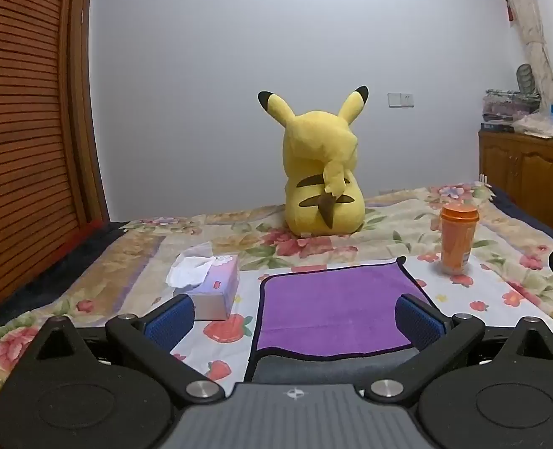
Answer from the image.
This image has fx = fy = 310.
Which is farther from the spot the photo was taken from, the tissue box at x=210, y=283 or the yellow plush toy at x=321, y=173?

The yellow plush toy.

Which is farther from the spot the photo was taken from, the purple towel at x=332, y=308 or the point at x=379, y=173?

The point at x=379, y=173.

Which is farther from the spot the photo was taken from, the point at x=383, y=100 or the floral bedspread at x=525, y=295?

The point at x=383, y=100.

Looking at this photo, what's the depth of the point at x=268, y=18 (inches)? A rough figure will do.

63 inches.

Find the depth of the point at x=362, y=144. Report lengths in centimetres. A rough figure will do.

185 centimetres.

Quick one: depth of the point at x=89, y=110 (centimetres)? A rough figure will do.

170 centimetres.

